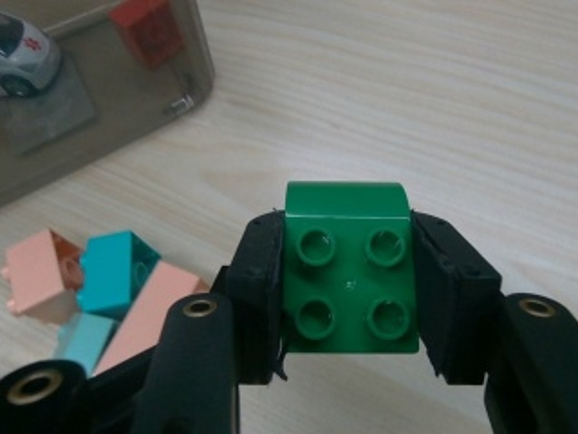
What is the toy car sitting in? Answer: a clear plastic bin
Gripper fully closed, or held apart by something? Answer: held apart, closed on a brick
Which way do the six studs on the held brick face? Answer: It has four studs, facing the camera.
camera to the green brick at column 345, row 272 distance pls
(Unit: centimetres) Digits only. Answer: 9.4
